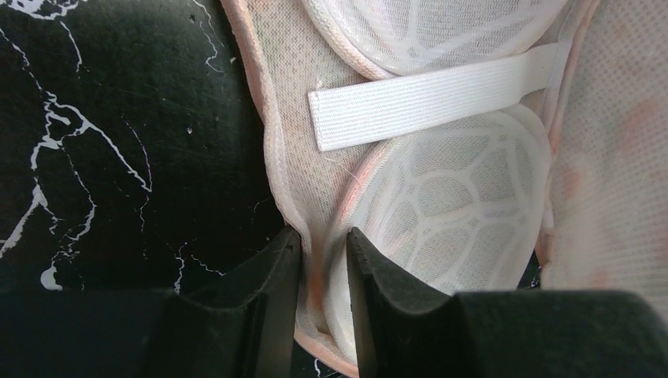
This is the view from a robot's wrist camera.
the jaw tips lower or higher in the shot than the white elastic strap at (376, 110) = lower
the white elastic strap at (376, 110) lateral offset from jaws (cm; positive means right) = 2.2
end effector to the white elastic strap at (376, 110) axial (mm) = 31
